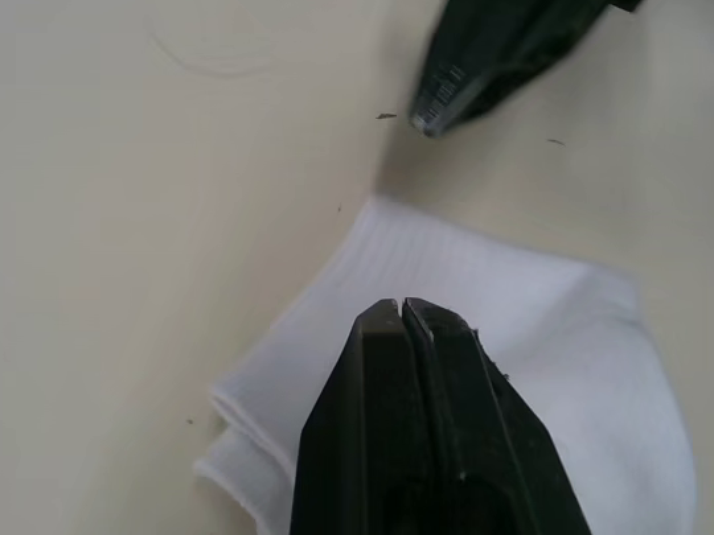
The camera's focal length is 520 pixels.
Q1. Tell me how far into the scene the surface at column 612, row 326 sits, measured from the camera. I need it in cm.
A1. 13.5 cm or so.

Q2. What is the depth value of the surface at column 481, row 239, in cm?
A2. It's about 16.1 cm away.

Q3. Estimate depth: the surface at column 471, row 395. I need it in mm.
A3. Approximately 66 mm.

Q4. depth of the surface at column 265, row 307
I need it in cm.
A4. I'd estimate 15.3 cm.

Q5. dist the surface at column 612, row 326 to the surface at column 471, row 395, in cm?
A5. Estimated: 8.6 cm.

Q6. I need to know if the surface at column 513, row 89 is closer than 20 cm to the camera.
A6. Yes.

